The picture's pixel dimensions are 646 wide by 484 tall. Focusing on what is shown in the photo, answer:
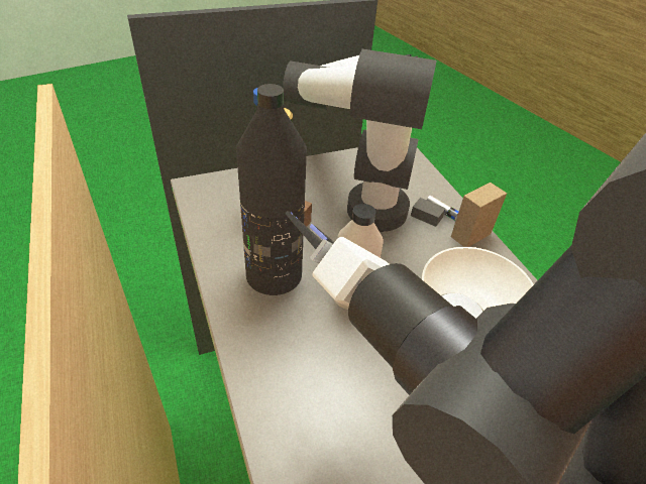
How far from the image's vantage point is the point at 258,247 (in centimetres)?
68.2

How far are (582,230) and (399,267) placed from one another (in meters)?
0.179

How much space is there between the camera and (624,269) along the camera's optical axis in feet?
0.858

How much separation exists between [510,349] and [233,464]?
4.528ft

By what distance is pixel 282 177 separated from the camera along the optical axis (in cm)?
59.9

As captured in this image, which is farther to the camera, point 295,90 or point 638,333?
point 295,90

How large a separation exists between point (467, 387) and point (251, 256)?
17.53 inches

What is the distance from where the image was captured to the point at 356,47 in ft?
3.850

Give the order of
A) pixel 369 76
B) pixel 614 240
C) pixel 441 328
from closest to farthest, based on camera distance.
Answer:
pixel 614 240 → pixel 441 328 → pixel 369 76

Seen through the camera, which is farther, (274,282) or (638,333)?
(274,282)

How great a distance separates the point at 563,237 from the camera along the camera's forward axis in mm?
2322

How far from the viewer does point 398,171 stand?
0.783 m

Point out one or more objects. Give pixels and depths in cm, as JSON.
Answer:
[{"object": "block", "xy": [428, 212], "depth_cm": 87.5}, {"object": "box", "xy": [477, 214], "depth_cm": 79.1}, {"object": "bottle", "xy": [272, 195], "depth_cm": 61.4}]

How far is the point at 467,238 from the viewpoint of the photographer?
831 millimetres

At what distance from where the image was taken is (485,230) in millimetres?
847

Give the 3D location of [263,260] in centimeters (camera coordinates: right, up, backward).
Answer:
(-8.3, -2.6, -69.6)

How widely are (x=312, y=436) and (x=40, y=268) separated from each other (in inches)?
13.91

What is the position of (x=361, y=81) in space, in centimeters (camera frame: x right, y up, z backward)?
(4.6, 19.0, -58.2)
